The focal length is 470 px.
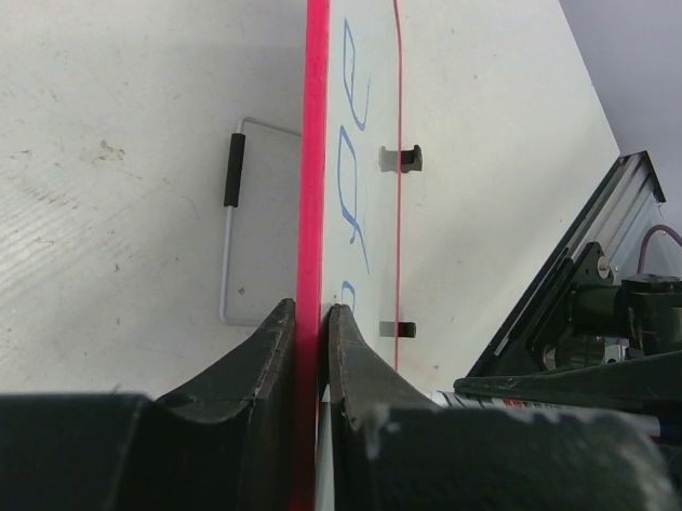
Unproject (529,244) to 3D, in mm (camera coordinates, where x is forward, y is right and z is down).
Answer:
(545, 217, -12)

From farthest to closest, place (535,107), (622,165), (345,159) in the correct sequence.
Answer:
(622,165)
(535,107)
(345,159)

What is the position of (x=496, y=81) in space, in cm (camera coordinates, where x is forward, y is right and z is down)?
(52.5, 17.3, -19.4)

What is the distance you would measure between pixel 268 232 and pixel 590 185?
1.585ft

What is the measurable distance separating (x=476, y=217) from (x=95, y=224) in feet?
1.184

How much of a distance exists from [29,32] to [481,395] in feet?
1.054

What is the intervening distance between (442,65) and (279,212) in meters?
0.247

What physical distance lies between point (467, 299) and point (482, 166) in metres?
0.144

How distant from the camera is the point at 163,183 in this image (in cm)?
31.0

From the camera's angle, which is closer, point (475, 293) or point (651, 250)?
point (475, 293)

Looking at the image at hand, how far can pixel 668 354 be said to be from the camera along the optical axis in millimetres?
187

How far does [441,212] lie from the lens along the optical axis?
0.464m

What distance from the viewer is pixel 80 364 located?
0.903 feet

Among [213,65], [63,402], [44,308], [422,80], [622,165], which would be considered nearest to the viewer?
[63,402]

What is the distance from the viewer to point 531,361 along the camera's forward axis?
1.745 feet

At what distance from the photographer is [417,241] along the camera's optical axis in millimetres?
444

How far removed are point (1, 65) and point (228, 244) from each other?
16.8cm

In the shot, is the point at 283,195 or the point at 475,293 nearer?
the point at 283,195

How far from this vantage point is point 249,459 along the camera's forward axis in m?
0.068

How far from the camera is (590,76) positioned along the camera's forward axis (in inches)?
26.84

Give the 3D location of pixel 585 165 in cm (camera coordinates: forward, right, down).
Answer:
(62.5, 32.4, -11.9)

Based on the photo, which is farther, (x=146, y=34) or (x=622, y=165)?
(x=622, y=165)

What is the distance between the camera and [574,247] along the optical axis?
0.595 meters
